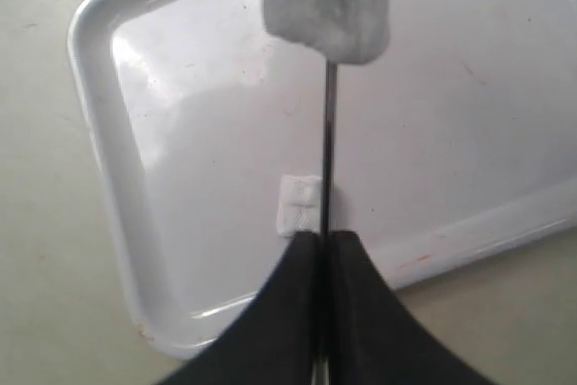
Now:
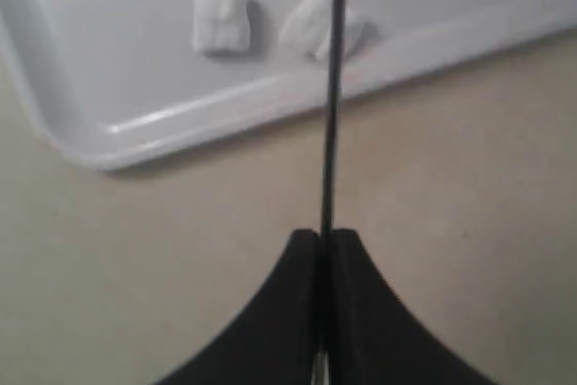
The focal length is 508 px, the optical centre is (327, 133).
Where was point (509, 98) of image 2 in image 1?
out of view
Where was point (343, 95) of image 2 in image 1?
[417, 276]
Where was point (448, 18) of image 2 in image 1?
[512, 198]
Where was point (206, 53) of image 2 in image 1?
[289, 238]
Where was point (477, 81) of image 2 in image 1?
[550, 258]
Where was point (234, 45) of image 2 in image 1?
[315, 226]
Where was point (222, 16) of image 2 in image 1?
[305, 199]
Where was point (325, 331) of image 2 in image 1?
on the gripper
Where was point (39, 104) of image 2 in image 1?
[140, 291]
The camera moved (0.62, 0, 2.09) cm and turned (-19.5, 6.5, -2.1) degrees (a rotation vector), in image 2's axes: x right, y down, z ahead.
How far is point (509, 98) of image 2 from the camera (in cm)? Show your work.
Match in image 1: out of view, so can't triangulate
Estimated depth ≈ 21.6 cm
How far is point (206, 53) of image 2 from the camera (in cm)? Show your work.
Match in image 1: (289, 238)
Lens distortion: small
Corrected for the turn = (289, 238) rotated by (19.5, -6.5, 2.1) degrees = (230, 61)
Shift in x = 230 − 206 = 24 px
Pixels from centre = 230 − 327 = -97 px
Depth = (focal length × move right − pixels from centre × move ahead) ÷ shift = (508 × 0.62 − (-97) × 2.09) ÷ 24 = (314.96 − (-202.73)) ÷ 24 = 517.69 ÷ 24 = 21.6 cm
